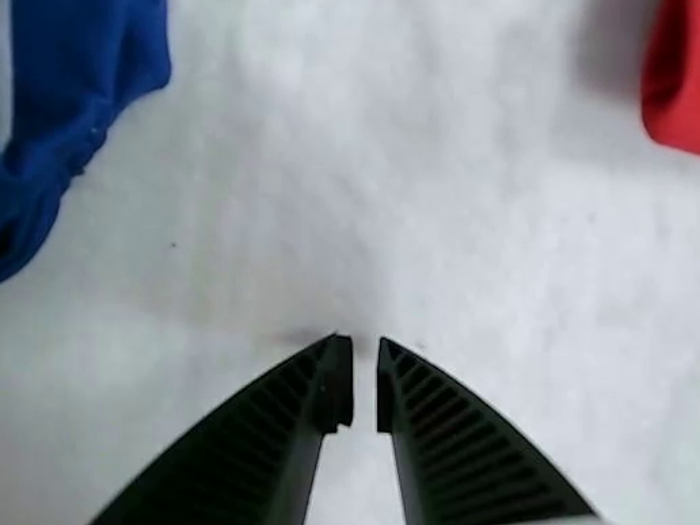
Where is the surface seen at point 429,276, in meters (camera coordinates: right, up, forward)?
(0.016, -0.003, 0.123)

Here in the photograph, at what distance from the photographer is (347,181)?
0.388ft

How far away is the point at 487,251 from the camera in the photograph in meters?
0.121

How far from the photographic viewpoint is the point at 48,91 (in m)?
0.101

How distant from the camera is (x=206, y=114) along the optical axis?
0.116 meters

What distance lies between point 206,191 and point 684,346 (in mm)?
102

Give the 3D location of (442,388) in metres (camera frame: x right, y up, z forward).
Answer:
(0.017, -0.022, 0.108)

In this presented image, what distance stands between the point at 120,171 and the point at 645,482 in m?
0.130

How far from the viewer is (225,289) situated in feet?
0.417

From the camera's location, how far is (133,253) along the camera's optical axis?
0.413 ft

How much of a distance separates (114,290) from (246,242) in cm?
3.0

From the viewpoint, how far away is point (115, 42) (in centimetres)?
10.0

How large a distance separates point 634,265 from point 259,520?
85 mm

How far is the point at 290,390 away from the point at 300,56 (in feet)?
0.198

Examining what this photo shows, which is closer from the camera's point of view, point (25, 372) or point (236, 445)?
point (236, 445)

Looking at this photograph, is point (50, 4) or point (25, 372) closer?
point (50, 4)

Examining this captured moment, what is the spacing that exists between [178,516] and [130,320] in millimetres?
57

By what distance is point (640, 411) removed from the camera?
129mm

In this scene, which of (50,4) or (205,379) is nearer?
(50,4)

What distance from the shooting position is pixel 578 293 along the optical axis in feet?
0.400

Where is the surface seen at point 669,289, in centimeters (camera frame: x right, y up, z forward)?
(6.4, -0.5, 12.0)
